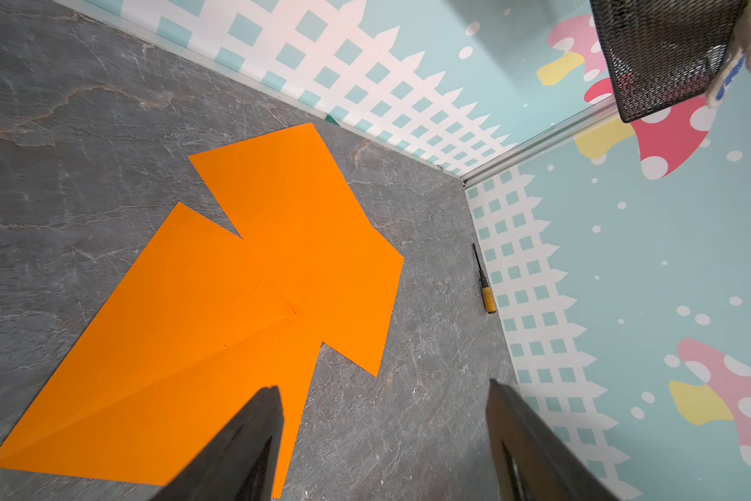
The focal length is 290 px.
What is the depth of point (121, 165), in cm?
25.2
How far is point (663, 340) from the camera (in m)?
0.577
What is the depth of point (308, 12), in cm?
35.0
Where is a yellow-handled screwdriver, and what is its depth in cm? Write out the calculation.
Location: (485, 285)
Opposite edges: (473, 243), (492, 313)
Size in the image = sqrt((492 - 473)**2 + (313 - 243)**2) = 73 px
True size ~ 16.2 cm
Depth = focal length * true size / size in the image = 290 * 16.2 / 73 = 64.4 cm
